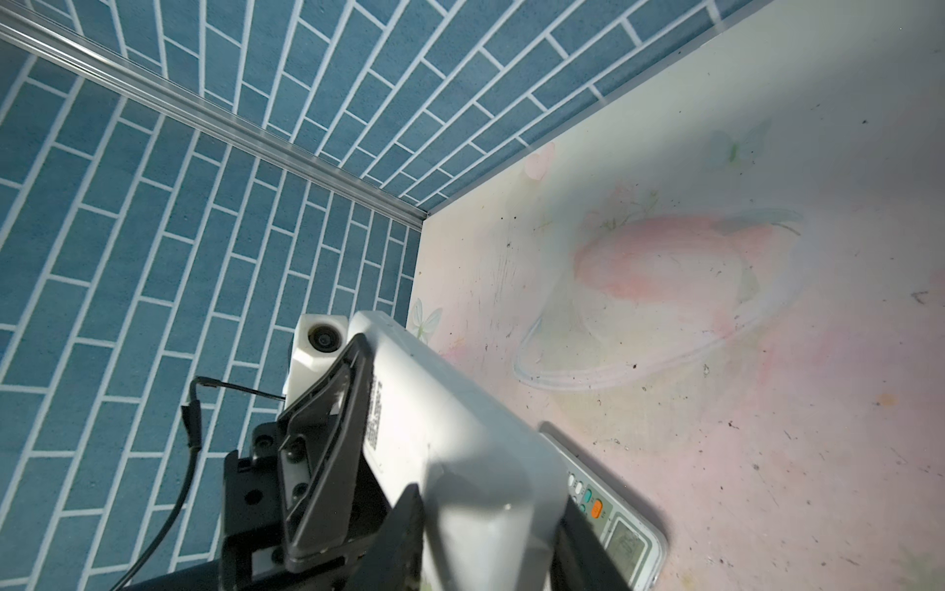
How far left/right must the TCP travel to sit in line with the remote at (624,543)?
Right: 0.109 m.
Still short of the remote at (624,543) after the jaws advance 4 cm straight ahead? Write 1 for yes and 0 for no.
1
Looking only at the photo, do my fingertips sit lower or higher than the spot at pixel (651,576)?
Higher.
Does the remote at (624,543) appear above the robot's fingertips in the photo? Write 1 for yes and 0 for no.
0.
